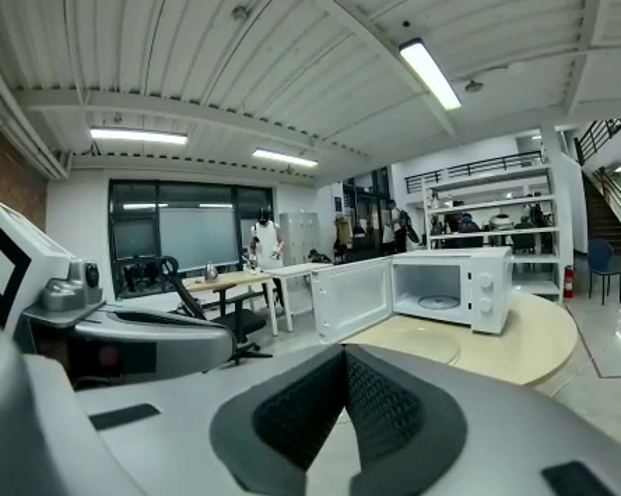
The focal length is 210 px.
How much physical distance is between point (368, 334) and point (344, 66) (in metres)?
2.48

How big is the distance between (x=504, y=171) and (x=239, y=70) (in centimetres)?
358.8

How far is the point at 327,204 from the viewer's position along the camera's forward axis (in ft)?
17.68

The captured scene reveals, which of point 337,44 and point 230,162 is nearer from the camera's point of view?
point 337,44

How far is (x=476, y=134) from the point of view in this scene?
2632 millimetres

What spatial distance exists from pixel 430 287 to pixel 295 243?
396.7 cm

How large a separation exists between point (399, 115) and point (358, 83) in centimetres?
101.5

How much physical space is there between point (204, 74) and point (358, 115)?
6.853 feet

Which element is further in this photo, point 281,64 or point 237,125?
point 237,125

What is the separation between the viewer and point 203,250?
14.228 feet

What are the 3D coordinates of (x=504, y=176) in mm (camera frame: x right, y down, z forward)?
(2821, -1057, 2219)

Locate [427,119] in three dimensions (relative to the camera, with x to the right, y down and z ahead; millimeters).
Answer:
(1808, -2079, 2696)

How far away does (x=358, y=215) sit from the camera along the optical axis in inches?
211.03

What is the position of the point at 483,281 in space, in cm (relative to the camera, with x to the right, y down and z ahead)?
(51.6, 10.8, 50.5)

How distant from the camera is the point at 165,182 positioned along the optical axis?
390.4 centimetres

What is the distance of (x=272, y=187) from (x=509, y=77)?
4.99 m

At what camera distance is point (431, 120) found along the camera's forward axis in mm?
2713

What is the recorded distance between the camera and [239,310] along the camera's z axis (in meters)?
1.71

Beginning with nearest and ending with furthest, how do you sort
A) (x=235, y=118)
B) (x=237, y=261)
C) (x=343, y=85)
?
(x=343, y=85), (x=235, y=118), (x=237, y=261)

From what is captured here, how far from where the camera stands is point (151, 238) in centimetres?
376.7

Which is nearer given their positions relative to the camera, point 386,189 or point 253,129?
point 253,129

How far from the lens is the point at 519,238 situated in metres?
2.45

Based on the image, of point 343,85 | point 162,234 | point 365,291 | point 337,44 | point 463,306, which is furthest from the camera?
point 162,234
